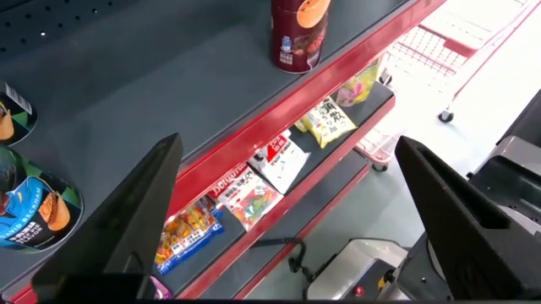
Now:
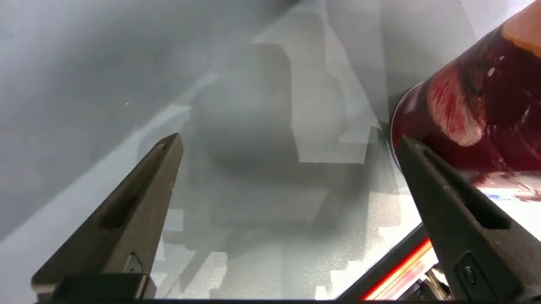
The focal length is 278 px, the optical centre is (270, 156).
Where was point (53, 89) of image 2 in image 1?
[146, 40]
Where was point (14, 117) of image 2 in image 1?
[127, 49]
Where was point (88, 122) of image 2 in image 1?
[160, 49]
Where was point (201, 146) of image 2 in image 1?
[208, 54]
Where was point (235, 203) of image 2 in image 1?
[222, 69]
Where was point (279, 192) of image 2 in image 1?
[240, 65]
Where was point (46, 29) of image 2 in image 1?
[145, 23]
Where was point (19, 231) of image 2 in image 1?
[125, 83]
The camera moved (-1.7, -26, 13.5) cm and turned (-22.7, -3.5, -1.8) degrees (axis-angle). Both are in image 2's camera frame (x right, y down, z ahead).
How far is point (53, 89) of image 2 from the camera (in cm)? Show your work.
In image 1: (146, 40)
Lens distortion: small
Without the rotation = (146, 40) rotated by (22.7, 3.5, 1.8) degrees = (138, -124)
Parallax in y = -124 − 89 = -213 px
Pixels from centre = -124 − 156 = -280 px
Depth = (focal length × move down − pixels from centre × move ahead) ÷ parallax = (278 × (-26) − (-280) × 13.5) ÷ (-213) = (-7228 − (-3780)) ÷ (-213) = -3448 ÷ (-213) = 16.2 cm
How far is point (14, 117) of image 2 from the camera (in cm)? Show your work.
In image 1: (127, 49)
Lens distortion: small
Without the rotation = (127, 49) rotated by (22.7, 3.5, 1.8) degrees = (117, -109)
Parallax in y = -109 − 117 = -226 px
Pixels from centre = -109 − 156 = -265 px
Depth = (focal length × move down − pixels from centre × move ahead) ÷ parallax = (278 × (-26) − (-265) × 13.5) ÷ (-226) = (-7228 − (-3577.5)) ÷ (-226) = -3650.5 ÷ (-226) = 16.2 cm
